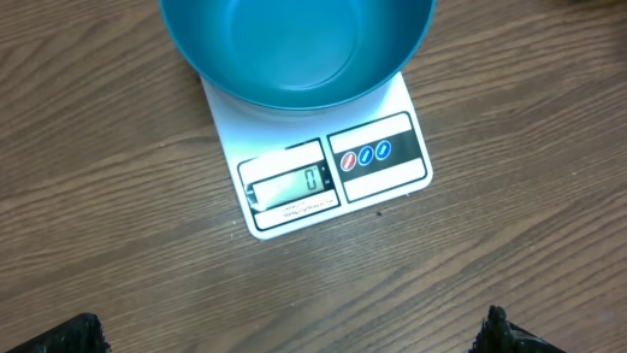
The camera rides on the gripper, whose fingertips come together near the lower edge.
Operator: What's the depth of the white scale seen at <324, 162> in this frame in inches?
Robot: 11.9 inches
Operator: What's the depth of the blue bowl seen at <297, 42> in this frame in inches?
Robot: 11.6 inches
Operator: Q: in the gripper's own frame, how should the end effector translate to align with the blue bowl seen at <297, 42> in inches?
Robot: Right 0.0 inches, up 1.9 inches
Operator: Is the gripper to the left of the white scale seen at <324, 162> in the image?
Robot: Yes
